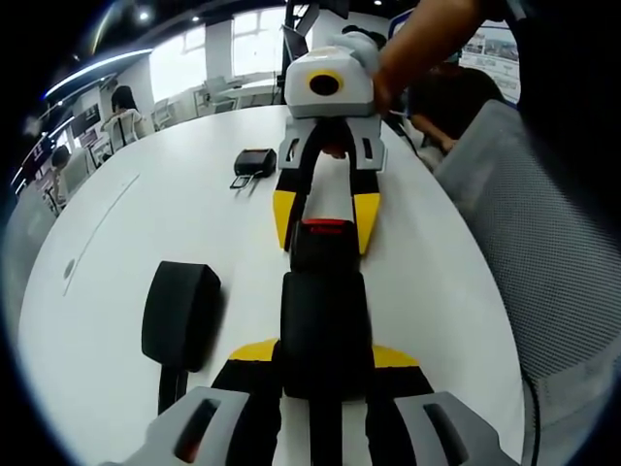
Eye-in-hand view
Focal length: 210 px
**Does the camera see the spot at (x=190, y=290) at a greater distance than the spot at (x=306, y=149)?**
No

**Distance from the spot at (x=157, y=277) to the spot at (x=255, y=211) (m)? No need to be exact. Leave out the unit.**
0.12

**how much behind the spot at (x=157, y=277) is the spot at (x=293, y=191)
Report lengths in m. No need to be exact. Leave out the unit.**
0.05

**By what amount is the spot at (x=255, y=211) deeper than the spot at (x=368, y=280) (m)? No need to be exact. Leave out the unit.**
0.05

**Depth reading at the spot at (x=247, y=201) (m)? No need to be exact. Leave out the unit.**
0.22

